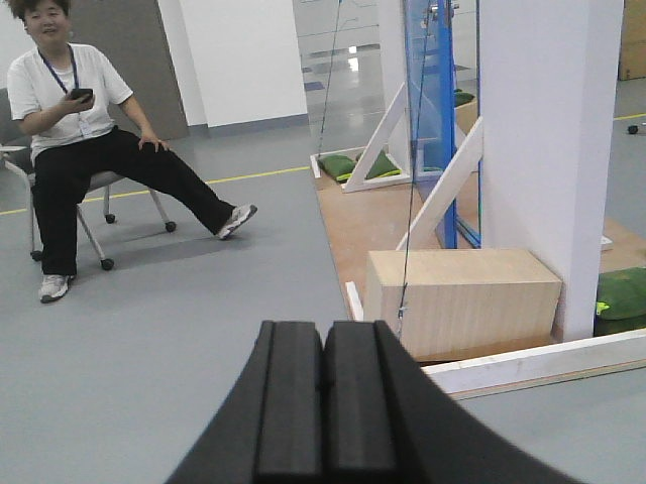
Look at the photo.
Prompt: Before I do anything, I need to know how wide the wooden box at (474,301) is.
Response: ~0.30 meters

Prompt: Looking at this photo, what's the depth of the wooden box at (474,301)?
Response: ~1.32 meters

Prompt: how long is the thing, the wooden box at (474,301)
Response: ~0.51 meters

